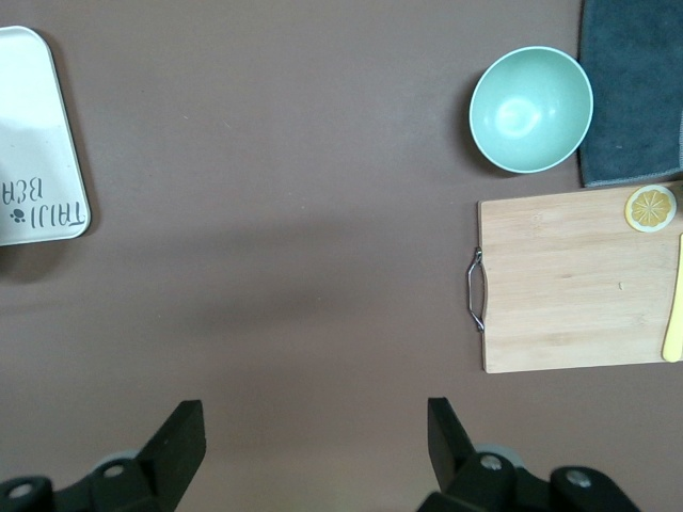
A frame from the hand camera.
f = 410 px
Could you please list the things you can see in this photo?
There is a white tray with lettering, a mint green bowl, a dark blue cloth, a wooden board with a metal handle, a lemon slice, part of a yellow utensil and two black gripper fingers.
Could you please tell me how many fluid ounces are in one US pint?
There are 16 US fluid ounces in one US pint.
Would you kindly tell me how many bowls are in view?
There is one bowl in view.
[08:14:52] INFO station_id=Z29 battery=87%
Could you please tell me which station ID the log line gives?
Z29
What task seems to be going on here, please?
Simple food preparation
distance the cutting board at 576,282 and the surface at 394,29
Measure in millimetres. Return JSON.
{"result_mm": 390}
